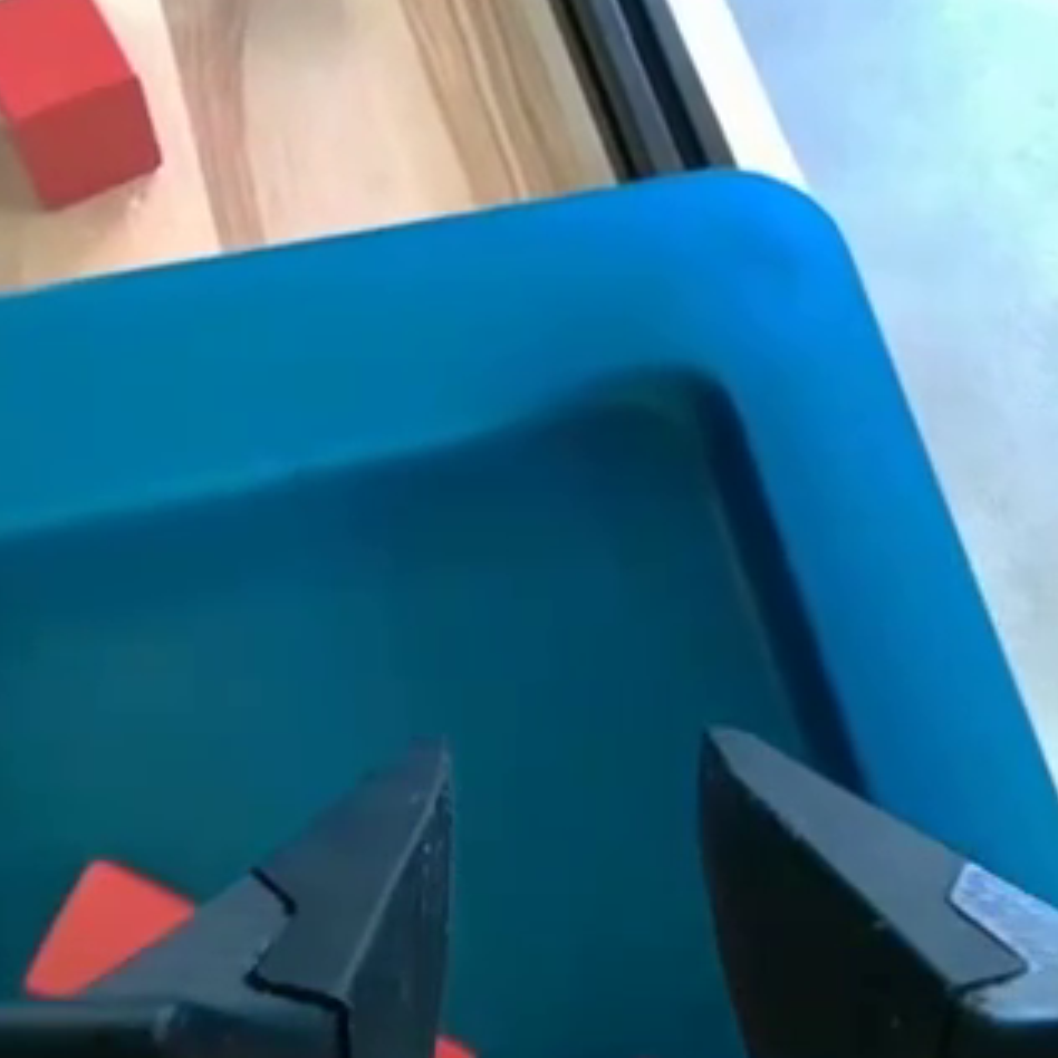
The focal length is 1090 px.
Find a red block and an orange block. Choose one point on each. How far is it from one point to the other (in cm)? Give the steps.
Red block: pixel (48, 61), depth ≈ 22.3 cm
Orange block: pixel (122, 909), depth ≈ 18.7 cm
Offset in the image plane ≈ 16.7 cm
Depth offset = 22.3 - 18.7 = 3.6 cm
Total distance = √(offset in the image plane² + depth offset²) = √(16.7² + 3.6²) = 17.1 cm
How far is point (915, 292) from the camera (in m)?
1.293
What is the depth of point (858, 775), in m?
0.212
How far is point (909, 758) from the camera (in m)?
0.195
